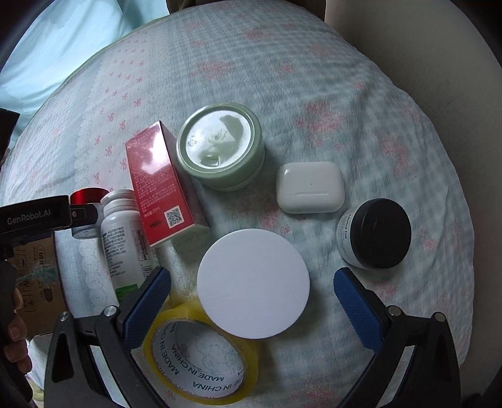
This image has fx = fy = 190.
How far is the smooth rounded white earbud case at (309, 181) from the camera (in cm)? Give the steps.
Physical size: about 4.3 cm
Edges: (309, 161), (311, 213)
Apparent size = sqrt((311 - 309)^2 + (213 - 161)^2) = 52 px
Depth = focal length * physical size / apparent size = 190 * 4.3 / 52 = 15.7 cm
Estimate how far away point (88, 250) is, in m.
0.17
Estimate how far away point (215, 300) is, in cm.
10.8
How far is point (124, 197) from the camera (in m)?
0.14
